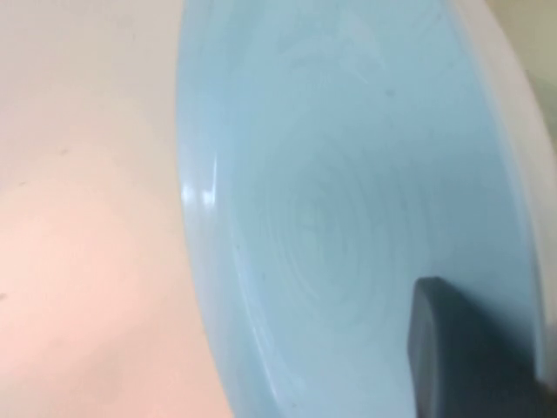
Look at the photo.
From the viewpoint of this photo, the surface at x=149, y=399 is 43 centimeters away.
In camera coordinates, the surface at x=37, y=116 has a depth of 46 centimeters.
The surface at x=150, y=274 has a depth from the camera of 48 centimeters.
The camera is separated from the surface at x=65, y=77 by 45 centimeters.
